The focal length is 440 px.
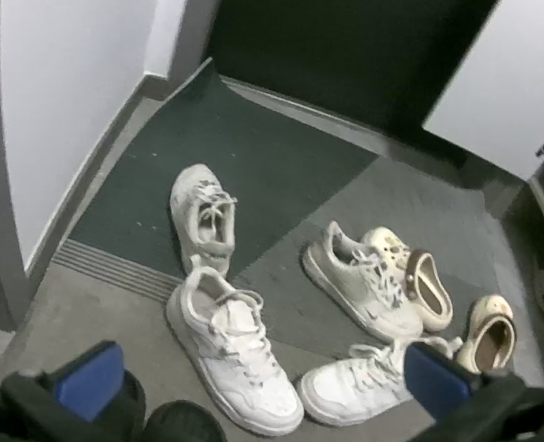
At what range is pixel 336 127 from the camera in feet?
4.022

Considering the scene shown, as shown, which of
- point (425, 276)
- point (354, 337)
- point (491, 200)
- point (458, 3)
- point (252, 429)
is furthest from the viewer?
point (491, 200)

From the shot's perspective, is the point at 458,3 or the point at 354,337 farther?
the point at 458,3

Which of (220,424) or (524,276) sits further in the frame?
(524,276)

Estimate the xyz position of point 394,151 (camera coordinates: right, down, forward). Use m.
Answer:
(0.365, -0.210, 1.254)

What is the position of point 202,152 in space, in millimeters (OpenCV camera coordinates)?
(-155, -154, 959)

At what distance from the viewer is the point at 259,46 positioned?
1143 millimetres

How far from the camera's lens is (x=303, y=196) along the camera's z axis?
98.0 centimetres

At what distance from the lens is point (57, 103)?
538 mm

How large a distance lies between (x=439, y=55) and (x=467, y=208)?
453mm

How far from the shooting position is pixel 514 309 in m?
0.985

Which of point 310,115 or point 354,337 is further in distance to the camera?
point 310,115

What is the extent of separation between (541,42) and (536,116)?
0.213 metres

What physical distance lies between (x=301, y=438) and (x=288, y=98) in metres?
0.939

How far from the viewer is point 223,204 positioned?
740 mm

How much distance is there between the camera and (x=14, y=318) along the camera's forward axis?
53.4 cm

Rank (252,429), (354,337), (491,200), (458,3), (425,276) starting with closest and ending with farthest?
(252,429) → (354,337) → (425,276) → (458,3) → (491,200)

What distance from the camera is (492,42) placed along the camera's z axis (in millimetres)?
872

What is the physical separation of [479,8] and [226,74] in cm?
74.8

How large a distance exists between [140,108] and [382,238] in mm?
628

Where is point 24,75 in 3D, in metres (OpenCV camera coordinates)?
(-0.276, -0.167, 0.412)

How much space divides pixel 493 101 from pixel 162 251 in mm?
868

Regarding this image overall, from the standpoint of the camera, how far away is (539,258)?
3.752 ft
